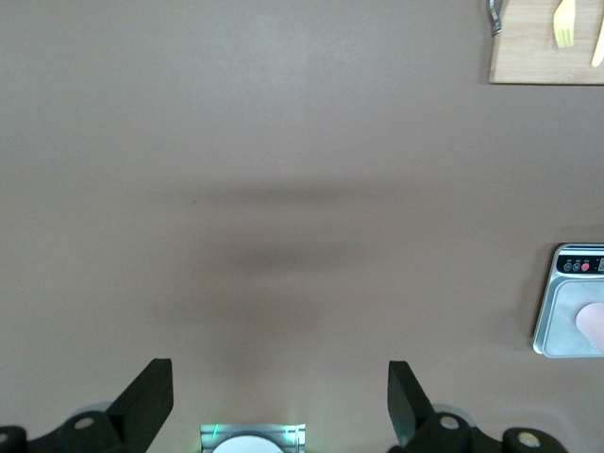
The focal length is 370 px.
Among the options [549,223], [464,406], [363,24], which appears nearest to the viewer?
[363,24]

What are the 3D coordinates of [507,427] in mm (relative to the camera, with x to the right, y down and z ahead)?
(392, 381, 703)

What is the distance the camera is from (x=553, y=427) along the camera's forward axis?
708 mm

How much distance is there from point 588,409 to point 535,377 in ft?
0.461

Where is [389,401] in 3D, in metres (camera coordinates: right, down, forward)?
(0.035, 0.070, 0.150)

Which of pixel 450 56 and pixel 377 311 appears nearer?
pixel 450 56

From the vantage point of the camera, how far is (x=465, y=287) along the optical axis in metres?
0.604

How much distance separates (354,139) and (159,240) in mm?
330

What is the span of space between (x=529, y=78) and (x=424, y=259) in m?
0.295

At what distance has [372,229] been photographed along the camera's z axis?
56.6cm

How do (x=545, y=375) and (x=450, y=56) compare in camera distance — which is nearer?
(x=450, y=56)

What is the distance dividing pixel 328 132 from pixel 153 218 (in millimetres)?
290

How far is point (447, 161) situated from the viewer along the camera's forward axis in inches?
21.13

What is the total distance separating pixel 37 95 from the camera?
489 millimetres

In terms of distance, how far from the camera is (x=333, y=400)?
668mm

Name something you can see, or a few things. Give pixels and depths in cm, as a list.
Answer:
- scale [571,312]: 59.7 cm
- wooden cutting board [538,48]: 49.1 cm

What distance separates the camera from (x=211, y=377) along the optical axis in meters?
0.643

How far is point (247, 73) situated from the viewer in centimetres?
48.9
